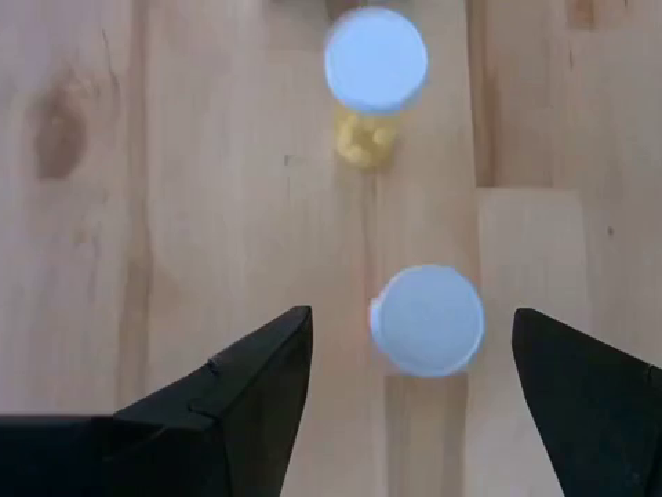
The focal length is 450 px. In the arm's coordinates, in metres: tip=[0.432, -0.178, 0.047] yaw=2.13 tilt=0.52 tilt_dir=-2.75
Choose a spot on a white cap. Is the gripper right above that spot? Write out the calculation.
White cap: at (426, 320)
Going straight down, the gripper lands at: (422, 330)
Offset right in the image ≈ 0.000 m
Offset up in the image ≈ 0.002 m
Image right, in the arm's axes = (cos(yaw), sin(yaw)) = (cos(2.13), sin(2.13)) = (-0.531, 0.848)
Image up, in the arm's axes = (-sin(yaw), cos(yaw)) = (-0.848, -0.531)
Move = offset right * image right + offset up * image up = 0.000 * (-0.531, 0.848) + 0.002 * (-0.848, -0.531) = (-0.002, -0.001) m
New position = tip + move = (0.432, -0.178) + (-0.002, -0.001) = (0.430, -0.179) m
Length of the move = sqrt((-0.002)^2 + (-0.001)^2) = 0.002 m
Lined up (within 0.02 m)? 0.002 < 0.02, so yes
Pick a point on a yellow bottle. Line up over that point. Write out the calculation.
Yellow bottle: at (375, 62)
Going straight down, the gripper lands at: (422, 330)
Offset right in the image ≈ -0.012 m
Offset up in the image ≈ 0.066 m
Image right, in the arm's axes = (cos(yaw), sin(yaw)) = (cos(2.13), sin(2.13)) = (-0.531, 0.848)
Image up, in the arm's axes = (-sin(yaw), cos(yaw)) = (-0.848, -0.531)
Move = offset right * image right + offset up * image up = -0.012 * (-0.531, 0.848) + 0.066 * (-0.848, -0.531) = (-0.050, -0.045) m
New position = tip + move = (0.432, -0.178) + (-0.050, -0.045) = (0.382, -0.223) m
Length of the move = sqrt((-0.050)^2 + (-0.045)^2) = 0.067 m
Already lined up (within 0.02 m)? 0.067 >= 0.02, so no
